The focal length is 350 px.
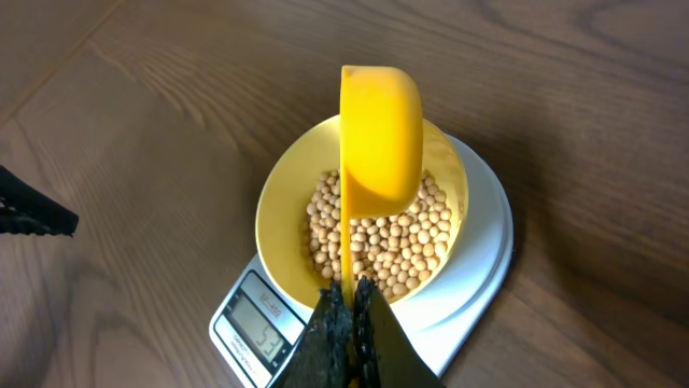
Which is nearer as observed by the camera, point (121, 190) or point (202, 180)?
point (202, 180)

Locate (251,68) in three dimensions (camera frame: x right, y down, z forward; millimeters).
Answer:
(-109, -150, 424)

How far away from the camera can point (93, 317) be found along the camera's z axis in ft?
1.126

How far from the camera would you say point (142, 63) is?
0.549m

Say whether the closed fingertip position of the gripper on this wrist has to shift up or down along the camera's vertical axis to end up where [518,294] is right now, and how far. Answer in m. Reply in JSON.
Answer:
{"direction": "down", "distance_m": 0.027}

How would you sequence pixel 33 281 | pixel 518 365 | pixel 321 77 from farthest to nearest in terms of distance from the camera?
pixel 33 281, pixel 321 77, pixel 518 365

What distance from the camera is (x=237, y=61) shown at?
0.444 m

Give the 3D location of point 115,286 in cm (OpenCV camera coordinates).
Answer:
(-22.8, 9.5, 35.0)

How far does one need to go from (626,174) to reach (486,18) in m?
0.182

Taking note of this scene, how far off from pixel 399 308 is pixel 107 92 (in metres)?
0.585

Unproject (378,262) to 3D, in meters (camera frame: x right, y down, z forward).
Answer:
(0.022, 0.041, 0.204)

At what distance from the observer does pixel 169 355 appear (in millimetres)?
289

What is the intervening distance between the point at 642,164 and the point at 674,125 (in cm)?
3.3

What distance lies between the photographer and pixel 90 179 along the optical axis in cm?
45.6

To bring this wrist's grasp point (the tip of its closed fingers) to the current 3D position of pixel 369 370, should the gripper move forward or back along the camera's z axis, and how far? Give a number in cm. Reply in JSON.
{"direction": "back", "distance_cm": 3.5}

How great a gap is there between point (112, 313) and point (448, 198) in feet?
1.095

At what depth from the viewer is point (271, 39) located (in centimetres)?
43.6

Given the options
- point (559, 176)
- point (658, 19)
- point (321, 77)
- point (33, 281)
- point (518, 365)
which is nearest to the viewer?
point (518, 365)

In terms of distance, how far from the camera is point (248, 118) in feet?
1.264

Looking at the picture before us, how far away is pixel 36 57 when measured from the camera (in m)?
0.662

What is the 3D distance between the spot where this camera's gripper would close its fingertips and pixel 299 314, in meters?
0.151

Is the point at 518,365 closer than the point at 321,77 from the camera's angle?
Yes

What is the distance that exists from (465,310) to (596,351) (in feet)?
0.228

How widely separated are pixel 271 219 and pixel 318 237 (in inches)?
1.26

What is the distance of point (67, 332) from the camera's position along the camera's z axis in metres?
0.348

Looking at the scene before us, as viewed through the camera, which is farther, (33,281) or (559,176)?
(33,281)

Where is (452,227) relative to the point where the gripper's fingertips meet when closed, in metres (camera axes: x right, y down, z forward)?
(0.062, -0.015, 0.099)
